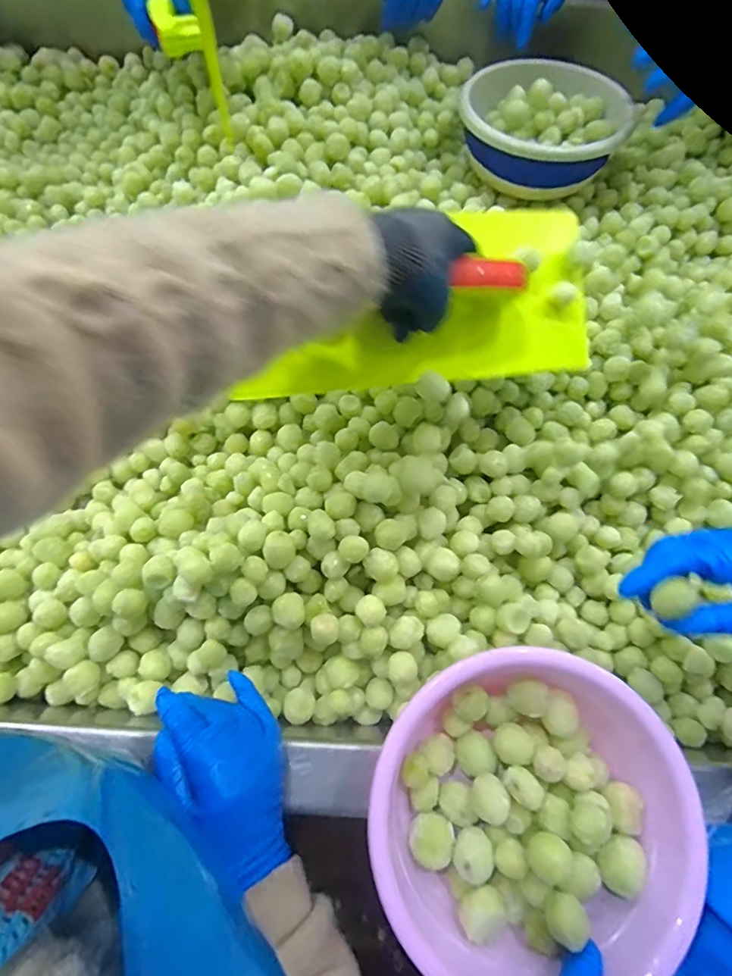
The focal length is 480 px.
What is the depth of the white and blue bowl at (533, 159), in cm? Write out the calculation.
Opposite edges: (460, 116), (636, 116)
Real span ≈ 26.5 cm
Apparent span = 636 - 460 = 176 px
Depth = focal length * real span / apparent span = 480 * 26.5 / 176 = 72.3 cm
